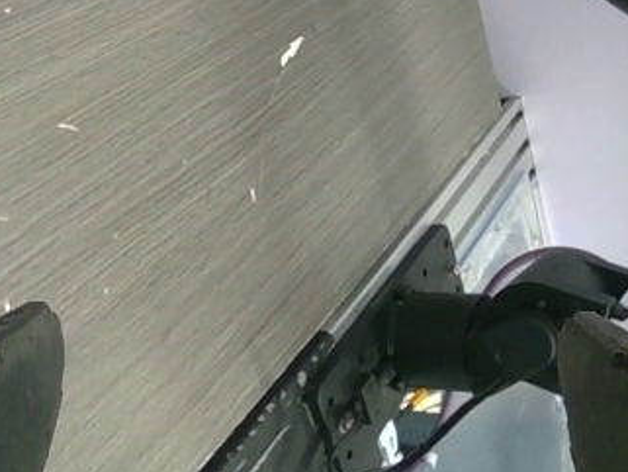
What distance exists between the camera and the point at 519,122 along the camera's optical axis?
0.77 meters

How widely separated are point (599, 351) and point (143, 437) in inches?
11.36

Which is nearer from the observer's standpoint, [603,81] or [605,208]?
[603,81]

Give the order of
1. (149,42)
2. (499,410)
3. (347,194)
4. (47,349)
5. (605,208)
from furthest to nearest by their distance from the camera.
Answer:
(605,208)
(499,410)
(347,194)
(149,42)
(47,349)

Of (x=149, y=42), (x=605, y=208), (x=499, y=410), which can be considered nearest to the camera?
(x=149, y=42)

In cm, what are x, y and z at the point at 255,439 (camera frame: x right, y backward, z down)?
(-3.0, -44.6, 10.7)

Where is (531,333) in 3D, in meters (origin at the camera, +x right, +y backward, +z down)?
(0.120, -0.467, 0.054)

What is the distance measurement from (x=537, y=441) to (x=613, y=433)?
0.71m

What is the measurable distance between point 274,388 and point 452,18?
344mm

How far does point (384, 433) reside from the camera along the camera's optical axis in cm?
54.4

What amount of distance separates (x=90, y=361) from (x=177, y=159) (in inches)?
4.05

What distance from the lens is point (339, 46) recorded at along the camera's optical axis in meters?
0.52

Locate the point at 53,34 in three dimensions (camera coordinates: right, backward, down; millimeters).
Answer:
(-105, -339, -81)

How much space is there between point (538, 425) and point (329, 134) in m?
0.43

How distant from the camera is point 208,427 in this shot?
41.5 cm

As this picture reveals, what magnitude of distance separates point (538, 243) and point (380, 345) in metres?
0.33

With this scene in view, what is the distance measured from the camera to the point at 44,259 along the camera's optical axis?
335mm

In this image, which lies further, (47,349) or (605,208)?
(605,208)

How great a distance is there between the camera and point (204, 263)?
41.4cm

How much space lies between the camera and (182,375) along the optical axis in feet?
1.32

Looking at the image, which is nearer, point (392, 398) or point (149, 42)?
point (149, 42)

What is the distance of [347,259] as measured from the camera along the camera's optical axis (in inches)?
20.69

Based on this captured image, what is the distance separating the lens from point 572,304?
46.5 cm
